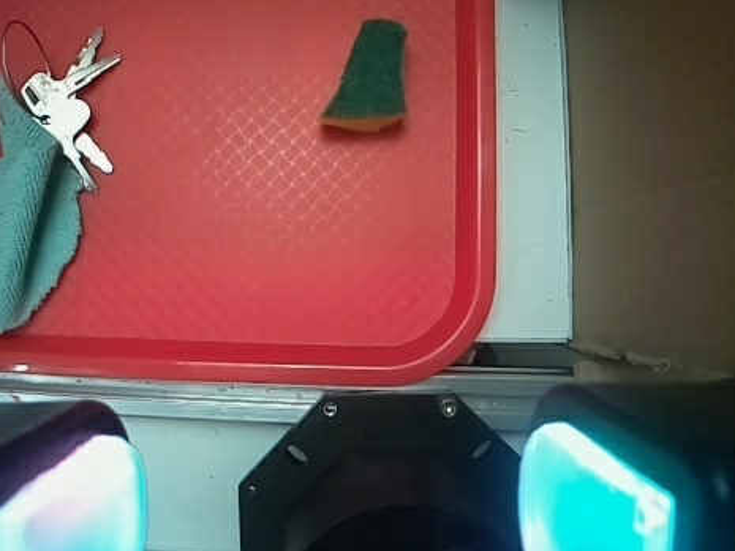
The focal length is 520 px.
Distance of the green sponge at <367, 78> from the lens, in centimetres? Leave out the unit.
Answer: 25.2
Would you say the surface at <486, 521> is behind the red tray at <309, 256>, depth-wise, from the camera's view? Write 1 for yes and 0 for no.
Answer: 0
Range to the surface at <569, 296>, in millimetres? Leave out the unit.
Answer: 293
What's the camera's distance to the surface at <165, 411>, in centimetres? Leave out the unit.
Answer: 27.1
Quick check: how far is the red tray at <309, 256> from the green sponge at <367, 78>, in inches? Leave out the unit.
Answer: 3.8
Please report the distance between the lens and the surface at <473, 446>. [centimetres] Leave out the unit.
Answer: 26.3
